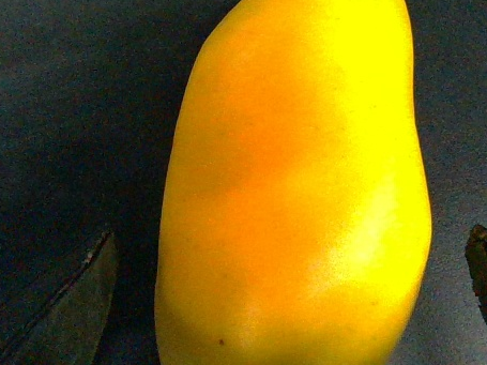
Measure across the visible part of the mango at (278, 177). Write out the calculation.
Actual span: about 5.5 cm
Opposite edges: (167, 177), (424, 177)
Span in pixels = 424 - 167 = 257 px
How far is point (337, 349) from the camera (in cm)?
7.4
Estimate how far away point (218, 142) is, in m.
0.086
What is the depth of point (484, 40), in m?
0.144
